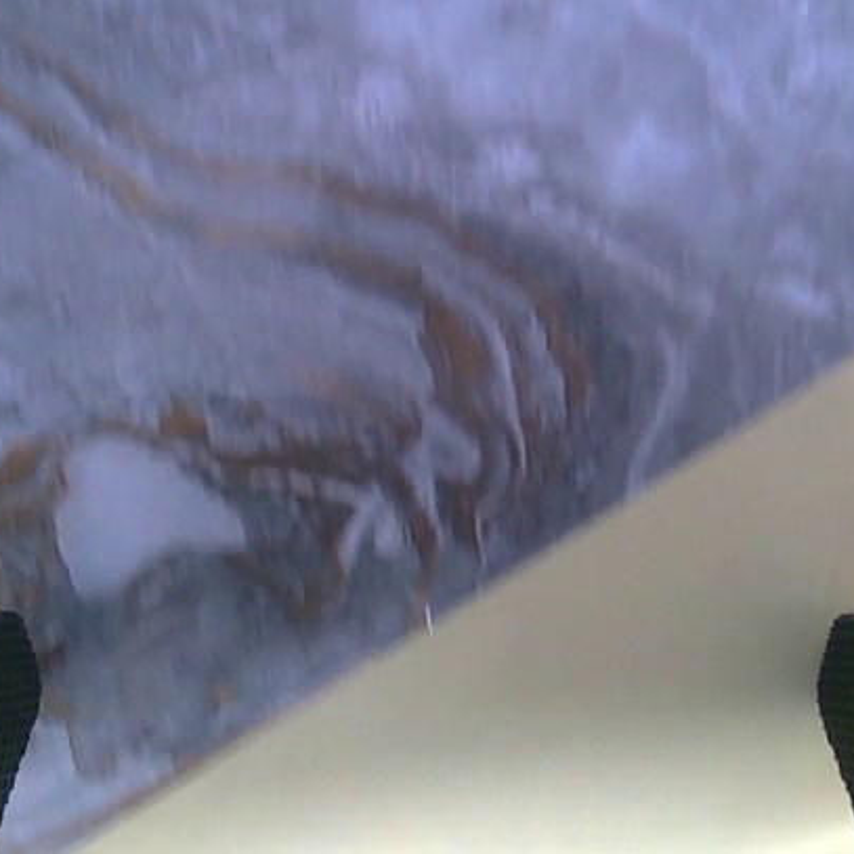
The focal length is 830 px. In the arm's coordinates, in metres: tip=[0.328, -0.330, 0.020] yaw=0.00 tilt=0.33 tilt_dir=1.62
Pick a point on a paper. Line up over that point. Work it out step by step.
Paper: pixel (617, 701)
Where the gripper would land: (427, 651)
Gap right in the image: about 0.022 m
Gap up in the image: about -0.006 m
Image right, in the arm's axes = (cos(yaw), sin(yaw)) = (cos(0.00), sin(0.00)) = (1.000, 0.000)
Image up, in the arm's axes = (-sin(yaw), cos(yaw)) = (0.000, 1.000)
Move = gap right * image right + gap up * image up = 0.022 * (1.000, 0.000) + (-0.006) * (0.000, 1.000) = (0.022, -0.006) m
Target = tip + move = (0.328, -0.330) + (0.022, -0.006) = (0.350, -0.336) m
Distance to move = sqrt(0.022^2 + (-0.006)^2) = 0.023 m
Lined up before the move (within 0.02 m)? 0.023 >= 0.02, so no
